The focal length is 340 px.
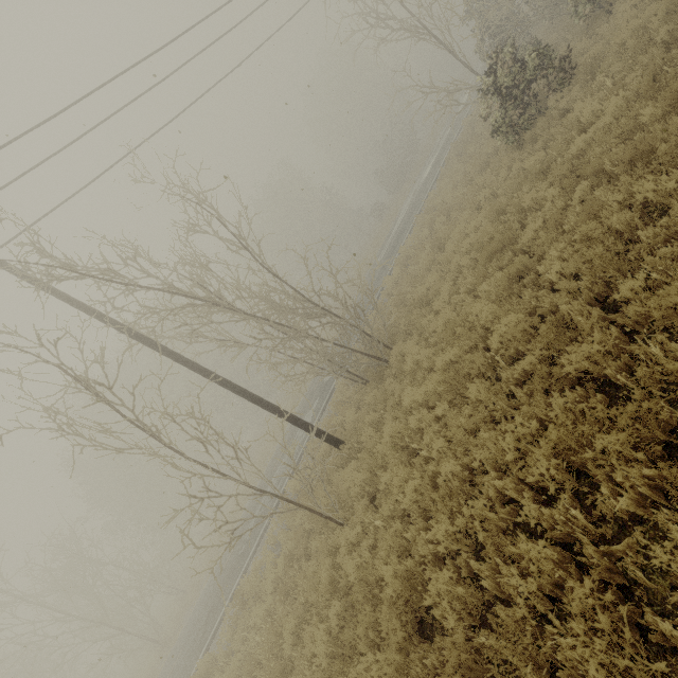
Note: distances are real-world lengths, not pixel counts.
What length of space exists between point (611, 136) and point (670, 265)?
401 centimetres

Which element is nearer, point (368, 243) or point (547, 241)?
point (547, 241)

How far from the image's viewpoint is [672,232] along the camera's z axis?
178 inches

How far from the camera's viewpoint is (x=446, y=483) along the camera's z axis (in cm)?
565

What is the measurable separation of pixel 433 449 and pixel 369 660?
3478 mm

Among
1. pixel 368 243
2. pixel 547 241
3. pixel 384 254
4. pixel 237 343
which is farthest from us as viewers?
pixel 368 243

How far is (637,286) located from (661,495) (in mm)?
2527

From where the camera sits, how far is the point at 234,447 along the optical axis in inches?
309

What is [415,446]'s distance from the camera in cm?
698

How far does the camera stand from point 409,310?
12.3 m

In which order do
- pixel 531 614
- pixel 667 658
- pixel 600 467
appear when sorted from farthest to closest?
pixel 600 467 > pixel 531 614 > pixel 667 658

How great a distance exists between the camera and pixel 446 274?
1103cm

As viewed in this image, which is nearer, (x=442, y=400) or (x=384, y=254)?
(x=442, y=400)

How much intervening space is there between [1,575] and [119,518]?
14.4 meters

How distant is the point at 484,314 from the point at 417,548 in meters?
4.62

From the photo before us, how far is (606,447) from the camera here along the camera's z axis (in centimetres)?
361

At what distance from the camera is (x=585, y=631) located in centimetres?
299

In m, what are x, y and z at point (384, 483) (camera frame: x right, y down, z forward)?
(0.97, 3.11, 7.28)

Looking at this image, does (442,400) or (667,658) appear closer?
(667,658)

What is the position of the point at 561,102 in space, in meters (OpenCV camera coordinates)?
(6.18, -6.56, 9.40)

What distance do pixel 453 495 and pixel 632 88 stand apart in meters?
8.59

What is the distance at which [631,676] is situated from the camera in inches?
111
